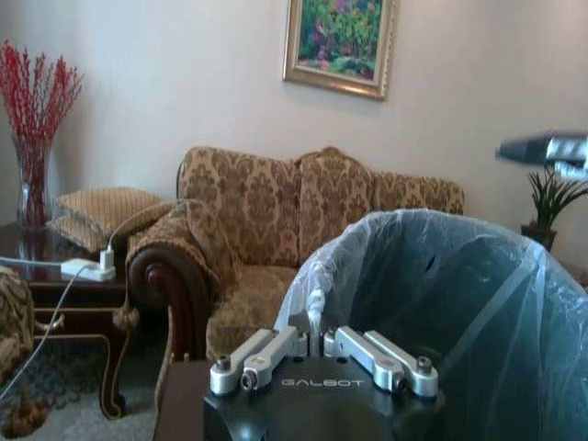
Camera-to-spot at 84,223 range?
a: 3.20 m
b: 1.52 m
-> b
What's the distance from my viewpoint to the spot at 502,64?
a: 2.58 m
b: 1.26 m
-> a
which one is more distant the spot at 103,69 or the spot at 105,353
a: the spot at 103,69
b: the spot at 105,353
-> a
